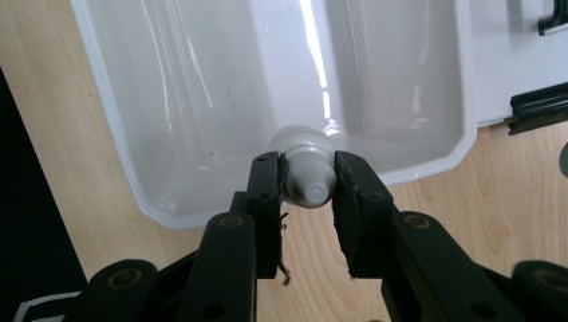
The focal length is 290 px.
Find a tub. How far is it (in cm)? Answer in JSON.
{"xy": [201, 101], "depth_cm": 25.7}
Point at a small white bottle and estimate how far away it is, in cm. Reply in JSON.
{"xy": [304, 157], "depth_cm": 10.6}
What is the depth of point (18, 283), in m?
0.351
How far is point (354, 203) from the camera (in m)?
0.081
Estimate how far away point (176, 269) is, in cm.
6.7
